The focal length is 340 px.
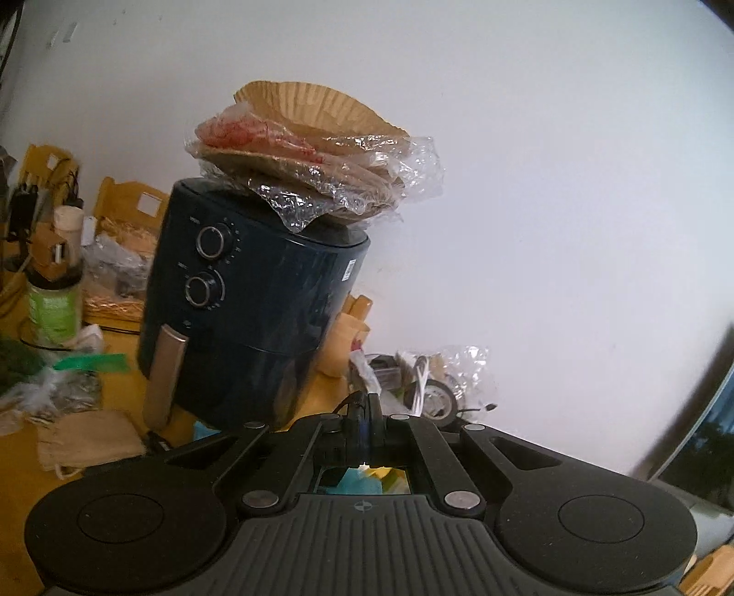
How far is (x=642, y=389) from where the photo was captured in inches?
25.98

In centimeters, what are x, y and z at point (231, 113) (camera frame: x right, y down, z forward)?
(-11.6, -18.2, 24.9)

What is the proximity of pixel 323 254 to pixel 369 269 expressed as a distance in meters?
0.383

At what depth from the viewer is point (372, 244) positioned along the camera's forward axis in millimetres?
696

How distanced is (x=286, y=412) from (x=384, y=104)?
1.994 feet

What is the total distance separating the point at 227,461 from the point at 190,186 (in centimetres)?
36.1

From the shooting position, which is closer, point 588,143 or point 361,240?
point 361,240

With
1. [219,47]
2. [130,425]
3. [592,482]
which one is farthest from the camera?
[219,47]

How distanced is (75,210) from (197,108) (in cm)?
49.5

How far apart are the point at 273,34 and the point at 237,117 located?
0.617m

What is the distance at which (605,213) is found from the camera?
57.9 centimetres

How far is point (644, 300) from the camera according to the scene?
1.988ft

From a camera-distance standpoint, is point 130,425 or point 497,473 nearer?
point 497,473

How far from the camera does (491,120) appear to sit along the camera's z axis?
57.7cm

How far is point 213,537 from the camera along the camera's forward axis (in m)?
0.044

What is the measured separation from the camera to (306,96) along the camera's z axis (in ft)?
0.870

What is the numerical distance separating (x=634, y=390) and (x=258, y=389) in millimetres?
874

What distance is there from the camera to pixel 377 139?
0.966ft

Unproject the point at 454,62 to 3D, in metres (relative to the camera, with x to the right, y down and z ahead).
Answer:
(0.192, -0.536, 0.552)

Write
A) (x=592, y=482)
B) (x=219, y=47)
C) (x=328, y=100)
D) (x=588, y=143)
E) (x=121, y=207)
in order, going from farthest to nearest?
1. (x=121, y=207)
2. (x=219, y=47)
3. (x=588, y=143)
4. (x=328, y=100)
5. (x=592, y=482)

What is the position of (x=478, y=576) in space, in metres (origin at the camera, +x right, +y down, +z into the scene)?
(0.017, 0.038, 0.038)

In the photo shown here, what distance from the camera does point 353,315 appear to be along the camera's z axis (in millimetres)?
691

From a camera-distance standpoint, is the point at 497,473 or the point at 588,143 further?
the point at 588,143
